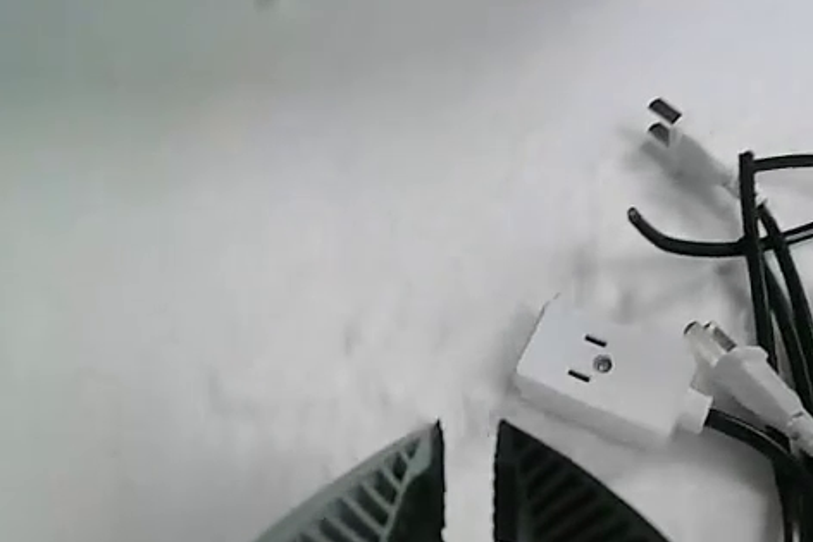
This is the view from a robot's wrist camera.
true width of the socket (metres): 0.033
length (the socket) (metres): 0.056
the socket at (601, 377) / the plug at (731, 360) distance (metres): 0.037
